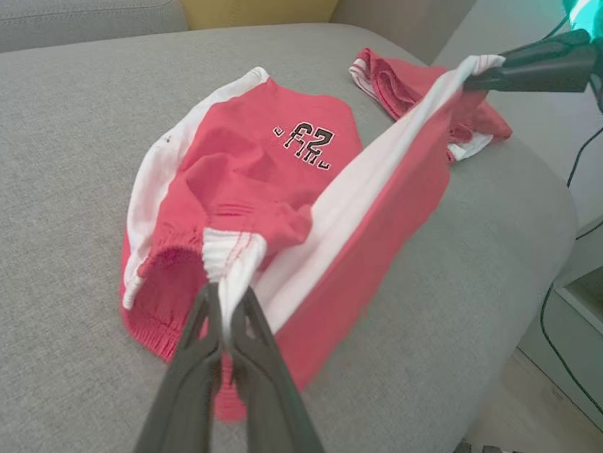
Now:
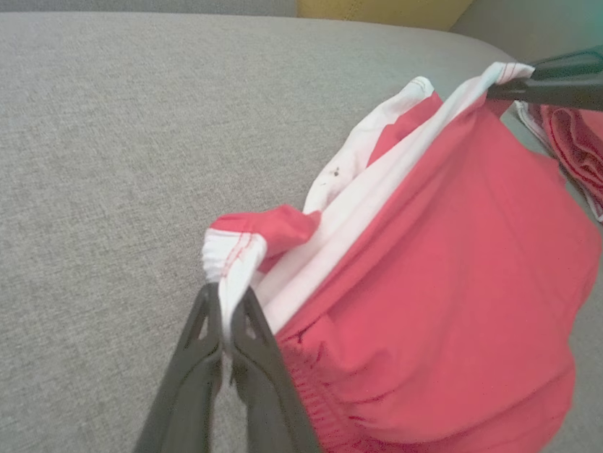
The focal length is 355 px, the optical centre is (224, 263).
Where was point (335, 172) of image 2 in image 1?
[167, 142]
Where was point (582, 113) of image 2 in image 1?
[398, 73]
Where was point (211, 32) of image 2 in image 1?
[86, 56]
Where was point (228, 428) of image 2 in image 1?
[86, 303]
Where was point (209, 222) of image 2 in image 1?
[74, 187]
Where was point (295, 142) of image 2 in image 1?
[146, 128]
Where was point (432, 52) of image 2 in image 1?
[286, 44]
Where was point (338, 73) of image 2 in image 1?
[191, 73]
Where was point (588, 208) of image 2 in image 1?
hidden
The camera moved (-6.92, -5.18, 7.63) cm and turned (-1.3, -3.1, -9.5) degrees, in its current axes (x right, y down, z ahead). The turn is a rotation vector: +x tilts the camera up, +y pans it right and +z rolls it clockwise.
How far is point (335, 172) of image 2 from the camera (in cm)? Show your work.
Match in image 1: (167, 142)
Lens distortion: small
With the camera's turn undone = (167, 142) rotated by (1.3, 3.1, 9.5) degrees = (207, 127)
Parallax in x = 207 − 335 = -128 px
Pixels from centre = 207 − 224 = -17 px
Depth = (focal length × move right − pixels from centre × move ahead) ÷ parallax = (355 × (-6.92) − (-17) × 7.63) ÷ (-128) = (-2456.6 − (-129.71)) ÷ (-128) = -2326.89 ÷ (-128) = 18.2 cm
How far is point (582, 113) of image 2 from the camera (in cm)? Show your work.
Match in image 1: (398, 73)
Lens distortion: too large to triangulate
Estimated depth ≈ 29.7 cm
